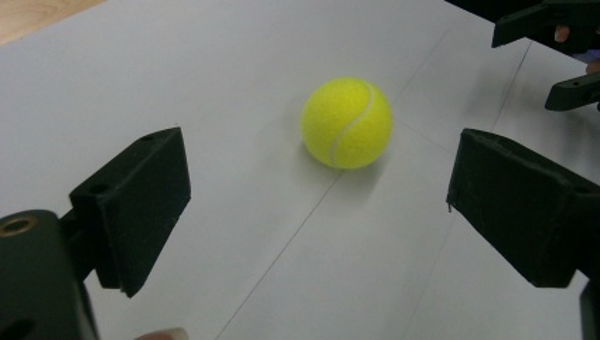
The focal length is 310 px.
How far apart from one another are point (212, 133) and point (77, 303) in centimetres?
21.3

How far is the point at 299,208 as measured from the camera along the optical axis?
0.741 feet

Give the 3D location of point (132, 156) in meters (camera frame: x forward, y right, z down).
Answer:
(0.077, -0.042, -0.003)

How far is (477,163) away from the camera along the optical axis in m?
0.084

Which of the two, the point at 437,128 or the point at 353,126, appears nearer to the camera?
the point at 353,126

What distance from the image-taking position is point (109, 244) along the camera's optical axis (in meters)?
0.065

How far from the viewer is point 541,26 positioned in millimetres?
264

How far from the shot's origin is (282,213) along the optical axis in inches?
8.74

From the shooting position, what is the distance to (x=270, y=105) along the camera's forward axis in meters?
0.276

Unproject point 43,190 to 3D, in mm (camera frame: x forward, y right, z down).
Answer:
(203, -172, 13)

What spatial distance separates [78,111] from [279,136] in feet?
0.525

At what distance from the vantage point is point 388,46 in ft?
1.152

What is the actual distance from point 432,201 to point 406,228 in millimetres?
36

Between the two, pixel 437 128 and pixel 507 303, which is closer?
pixel 507 303

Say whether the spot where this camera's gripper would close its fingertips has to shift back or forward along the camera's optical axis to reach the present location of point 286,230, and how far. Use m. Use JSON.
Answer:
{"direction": "forward", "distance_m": 0.108}

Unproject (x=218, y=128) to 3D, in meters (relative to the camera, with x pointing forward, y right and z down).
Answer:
(0.254, -0.067, -0.035)

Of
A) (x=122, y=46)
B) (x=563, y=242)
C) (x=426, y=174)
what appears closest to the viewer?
(x=563, y=242)

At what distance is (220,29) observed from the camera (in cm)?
32.3

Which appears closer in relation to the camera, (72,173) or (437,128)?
(72,173)

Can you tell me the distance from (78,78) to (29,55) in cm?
5.2

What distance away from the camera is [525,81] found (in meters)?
0.351

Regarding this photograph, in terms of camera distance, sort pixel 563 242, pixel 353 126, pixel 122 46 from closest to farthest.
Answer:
pixel 563 242, pixel 353 126, pixel 122 46

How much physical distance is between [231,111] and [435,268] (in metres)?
0.202

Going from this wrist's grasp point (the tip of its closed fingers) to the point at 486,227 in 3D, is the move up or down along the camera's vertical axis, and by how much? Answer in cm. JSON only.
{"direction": "down", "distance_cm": 2.0}

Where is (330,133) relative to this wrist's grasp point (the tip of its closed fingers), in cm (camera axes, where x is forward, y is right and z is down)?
(9.6, 1.5, -1.9)

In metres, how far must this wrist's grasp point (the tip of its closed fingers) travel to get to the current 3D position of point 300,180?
0.132

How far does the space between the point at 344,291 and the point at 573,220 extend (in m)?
0.155
